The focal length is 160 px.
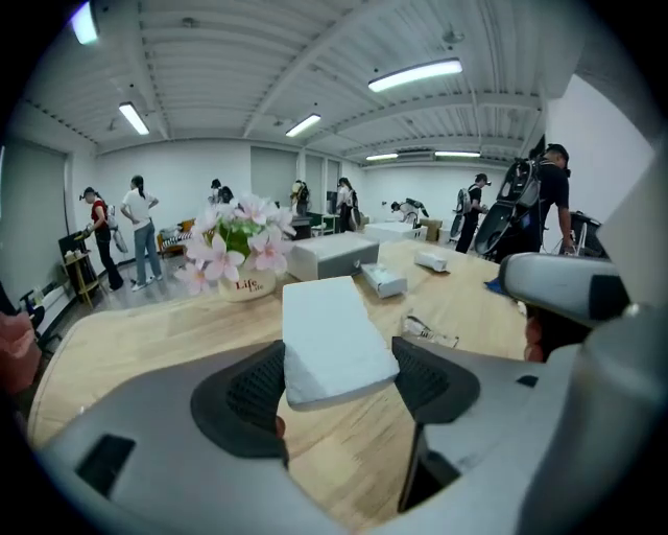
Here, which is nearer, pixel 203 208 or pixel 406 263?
pixel 406 263

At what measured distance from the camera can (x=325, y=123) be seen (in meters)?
3.052

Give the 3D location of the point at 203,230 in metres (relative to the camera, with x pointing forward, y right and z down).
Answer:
(0.200, -0.210, -0.052)

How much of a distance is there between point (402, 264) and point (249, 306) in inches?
17.47

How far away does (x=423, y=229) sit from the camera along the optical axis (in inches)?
115.59

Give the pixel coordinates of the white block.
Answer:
(329, 338)

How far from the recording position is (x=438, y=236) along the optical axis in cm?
451.7

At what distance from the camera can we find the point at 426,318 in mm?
253

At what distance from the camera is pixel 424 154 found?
395.0 centimetres

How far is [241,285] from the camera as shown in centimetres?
26.5

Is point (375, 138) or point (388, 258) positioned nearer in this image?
point (388, 258)

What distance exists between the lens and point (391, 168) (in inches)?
203.29

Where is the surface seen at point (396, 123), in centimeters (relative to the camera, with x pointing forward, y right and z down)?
(277.2, 132.8, -319.6)

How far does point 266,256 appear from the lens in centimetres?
22.4

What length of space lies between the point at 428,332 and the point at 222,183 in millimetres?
4674

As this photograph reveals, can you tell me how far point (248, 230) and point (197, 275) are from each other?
4.20 inches

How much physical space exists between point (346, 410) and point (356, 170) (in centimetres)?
677.3

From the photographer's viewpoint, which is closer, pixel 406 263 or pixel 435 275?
pixel 435 275
